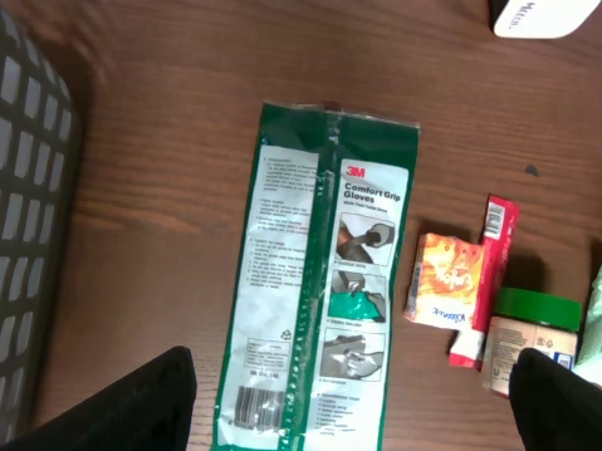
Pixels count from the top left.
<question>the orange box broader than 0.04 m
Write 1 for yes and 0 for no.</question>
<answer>1</answer>
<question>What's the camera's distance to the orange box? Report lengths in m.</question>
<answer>0.337</answer>
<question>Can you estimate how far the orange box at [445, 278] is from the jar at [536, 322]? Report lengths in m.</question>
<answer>0.075</answer>
